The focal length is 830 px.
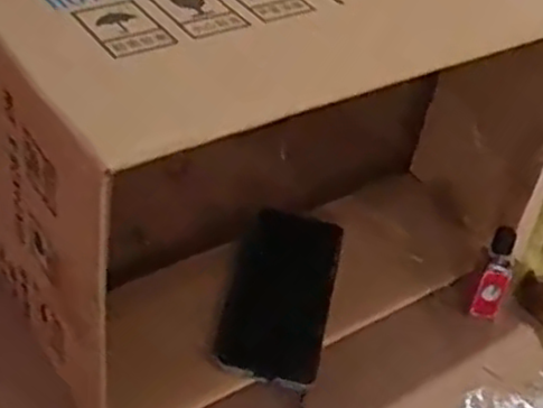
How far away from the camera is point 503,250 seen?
64.8 centimetres

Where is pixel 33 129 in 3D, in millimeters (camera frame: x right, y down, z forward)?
(-134, -42, 476)

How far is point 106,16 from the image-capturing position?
1.691 ft

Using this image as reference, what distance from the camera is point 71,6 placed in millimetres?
518

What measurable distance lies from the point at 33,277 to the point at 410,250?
334mm

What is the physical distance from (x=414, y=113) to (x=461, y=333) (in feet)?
0.659

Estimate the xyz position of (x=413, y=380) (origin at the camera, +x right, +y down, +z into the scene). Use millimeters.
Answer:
(109, 134, 626)

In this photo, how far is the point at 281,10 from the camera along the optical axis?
545 millimetres

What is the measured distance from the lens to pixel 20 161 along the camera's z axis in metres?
0.509

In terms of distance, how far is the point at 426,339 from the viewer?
65.1 centimetres

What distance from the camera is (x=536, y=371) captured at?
0.653 m

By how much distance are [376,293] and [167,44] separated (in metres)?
0.308

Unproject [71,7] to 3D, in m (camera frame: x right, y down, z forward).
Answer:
(-0.122, -0.121, 0.516)

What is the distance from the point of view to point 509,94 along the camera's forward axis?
63.8 centimetres

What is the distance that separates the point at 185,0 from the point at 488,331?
0.355 meters

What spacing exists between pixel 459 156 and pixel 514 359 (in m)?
0.189

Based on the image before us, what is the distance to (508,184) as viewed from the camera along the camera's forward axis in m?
0.718
